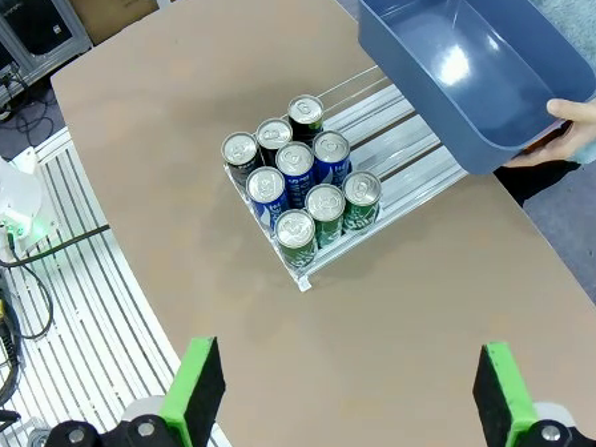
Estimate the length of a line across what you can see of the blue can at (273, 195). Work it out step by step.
Actual span ≈ 4.6 cm
Edge pixels: (253, 204), (285, 191)
Span in pixels = √((285 - 253)² + (204 - 191)²) = 35 px
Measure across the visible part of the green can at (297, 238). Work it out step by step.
Actual span ≈ 4.8 cm
Edge pixels: (277, 241), (314, 237)
Span in pixels = √((314 - 277)² + (241 - 237)²) = 37 px
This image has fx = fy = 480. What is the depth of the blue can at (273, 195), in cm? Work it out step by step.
Depth = focal length · actual span / span in pixels = 480 · 4.6 / 35 = 63.1 cm
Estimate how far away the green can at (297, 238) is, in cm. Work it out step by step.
Depth = focal length · actual span / span in pixels = 480 · 4.8 / 37 = 62.3 cm
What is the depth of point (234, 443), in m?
0.641
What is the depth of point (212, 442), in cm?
75.9
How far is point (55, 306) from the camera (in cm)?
83.6
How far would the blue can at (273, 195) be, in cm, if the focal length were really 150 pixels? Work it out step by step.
Depth = focal length · actual span / span in pixels = 150 · 4.6 / 35 = 19.7 cm
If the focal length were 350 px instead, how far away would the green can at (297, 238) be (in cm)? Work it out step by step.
Depth = focal length · actual span / span in pixels = 350 · 4.8 / 37 = 45.4 cm
